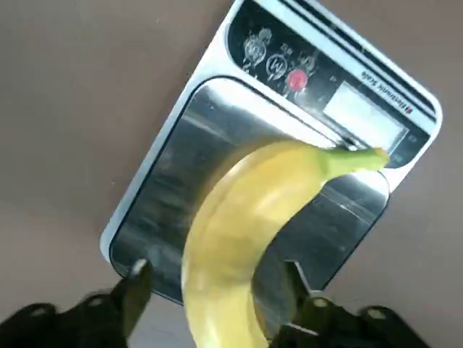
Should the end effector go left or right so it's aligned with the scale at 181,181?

Left, judging by the image.

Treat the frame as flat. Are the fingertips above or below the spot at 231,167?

In the frame, the fingertips are below the spot at 231,167.

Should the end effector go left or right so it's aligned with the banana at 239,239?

Right, judging by the image.

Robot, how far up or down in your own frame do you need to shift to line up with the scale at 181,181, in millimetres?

Roughly 46mm up.

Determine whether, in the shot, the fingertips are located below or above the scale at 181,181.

The fingertips appear below the scale at 181,181 in the shot.

